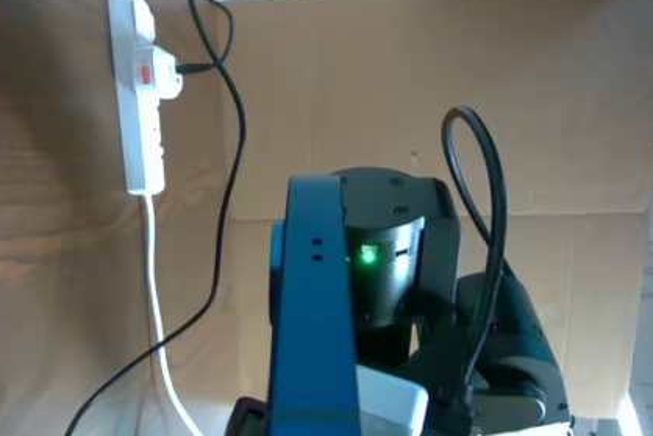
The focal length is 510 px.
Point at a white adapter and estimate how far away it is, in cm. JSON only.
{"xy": [149, 78], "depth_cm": 51.5}
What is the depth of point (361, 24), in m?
0.893
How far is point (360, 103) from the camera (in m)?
0.925
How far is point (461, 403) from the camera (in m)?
0.156
